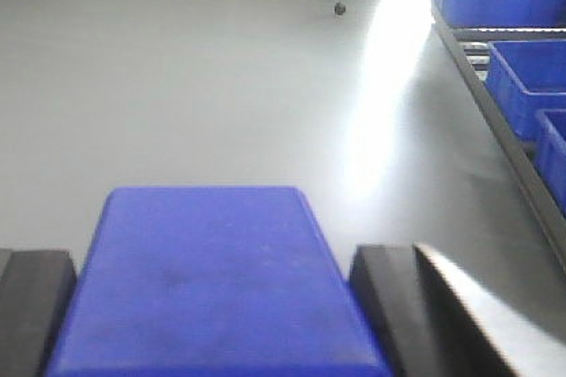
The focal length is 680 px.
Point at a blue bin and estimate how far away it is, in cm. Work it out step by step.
Pixel: (215, 339)
Edges: (64, 323), (366, 323)
Size in the image = 366 - 64 = 302 px
Actual size ≈ 3.8 cm
Depth = focal length × actual size / size in the image = 680 × 3.8 / 302 = 8.6 cm
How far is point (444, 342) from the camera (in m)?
0.088
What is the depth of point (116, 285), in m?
0.093
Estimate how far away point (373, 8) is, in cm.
351.8
